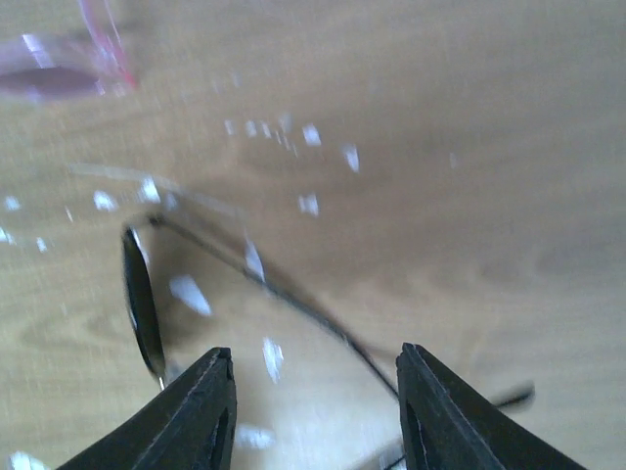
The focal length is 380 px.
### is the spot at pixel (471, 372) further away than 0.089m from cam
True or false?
True.

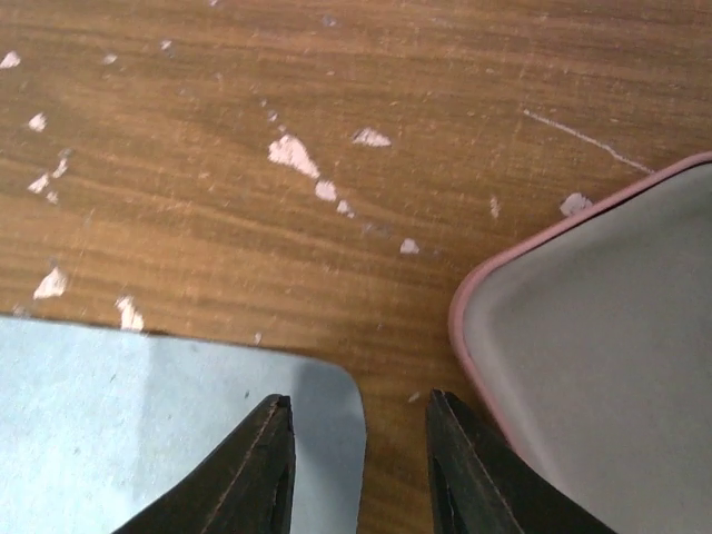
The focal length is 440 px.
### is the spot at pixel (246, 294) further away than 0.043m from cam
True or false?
True.

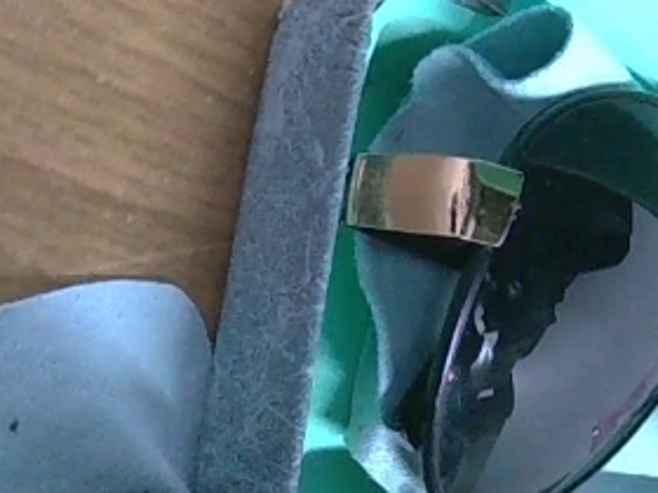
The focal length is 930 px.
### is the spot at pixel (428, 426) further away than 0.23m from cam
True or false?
False.

